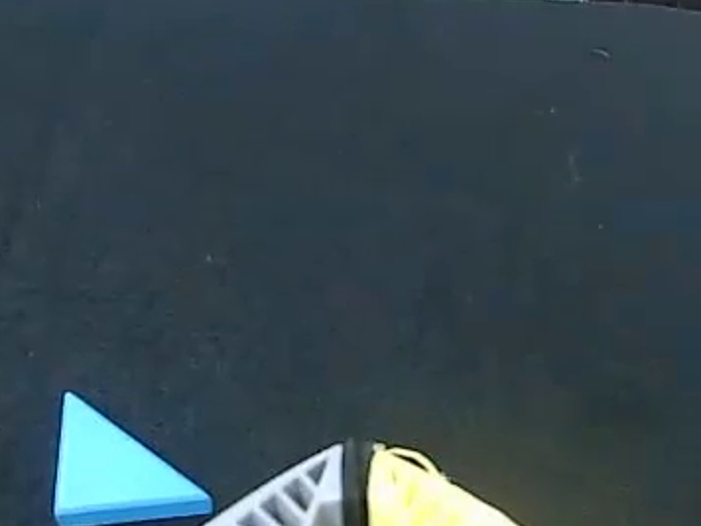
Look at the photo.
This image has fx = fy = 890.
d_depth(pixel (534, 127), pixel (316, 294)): 0.054 m
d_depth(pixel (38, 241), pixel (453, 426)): 0.037 m
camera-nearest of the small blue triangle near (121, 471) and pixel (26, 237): The small blue triangle near (121, 471)
